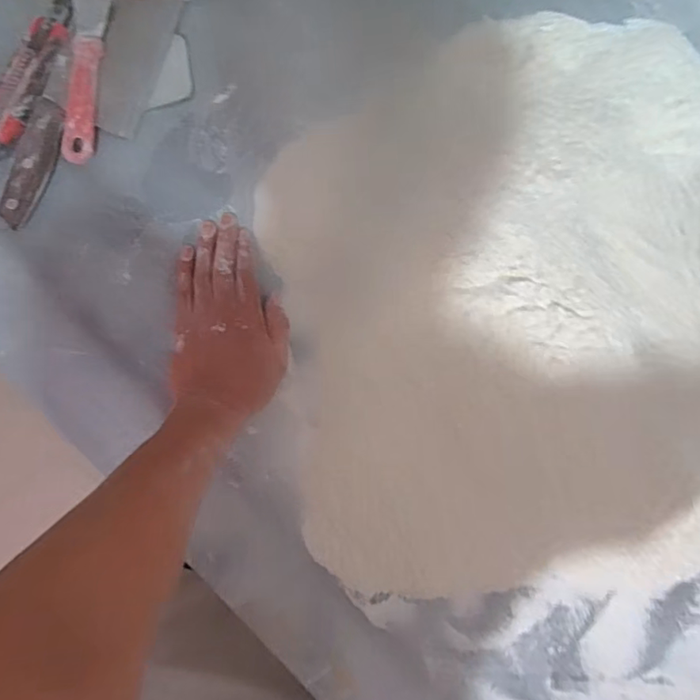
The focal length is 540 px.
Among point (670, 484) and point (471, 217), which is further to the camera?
point (670, 484)

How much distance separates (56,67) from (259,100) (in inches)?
7.57

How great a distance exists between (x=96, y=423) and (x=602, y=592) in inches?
21.16

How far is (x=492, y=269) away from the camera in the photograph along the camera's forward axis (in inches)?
19.12

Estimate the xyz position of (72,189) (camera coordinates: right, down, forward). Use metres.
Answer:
(-0.267, -0.155, 0.495)

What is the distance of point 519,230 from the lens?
48.6 centimetres

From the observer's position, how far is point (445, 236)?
0.49m

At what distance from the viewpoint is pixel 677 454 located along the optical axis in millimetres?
551

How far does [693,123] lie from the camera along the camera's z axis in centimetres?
54.0

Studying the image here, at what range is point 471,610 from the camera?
1.904ft

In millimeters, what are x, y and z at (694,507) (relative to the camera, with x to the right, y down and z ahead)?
(343, 155, 583)

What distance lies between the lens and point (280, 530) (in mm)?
543

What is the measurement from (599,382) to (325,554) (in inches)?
11.88

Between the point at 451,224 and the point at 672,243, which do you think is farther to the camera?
the point at 672,243

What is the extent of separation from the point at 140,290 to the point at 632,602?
591 mm

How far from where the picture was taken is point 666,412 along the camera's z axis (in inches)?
20.98

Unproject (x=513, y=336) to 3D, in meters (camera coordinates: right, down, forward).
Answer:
(0.140, -0.013, 0.482)

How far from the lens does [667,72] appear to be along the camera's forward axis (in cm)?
54.5

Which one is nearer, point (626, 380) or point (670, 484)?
point (626, 380)

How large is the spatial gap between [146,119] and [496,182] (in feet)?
1.11

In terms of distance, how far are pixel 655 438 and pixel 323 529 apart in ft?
1.06
